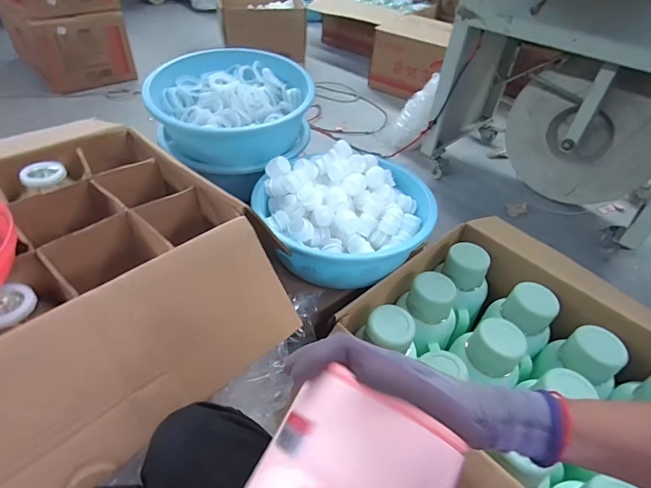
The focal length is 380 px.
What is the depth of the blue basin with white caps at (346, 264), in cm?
79.1
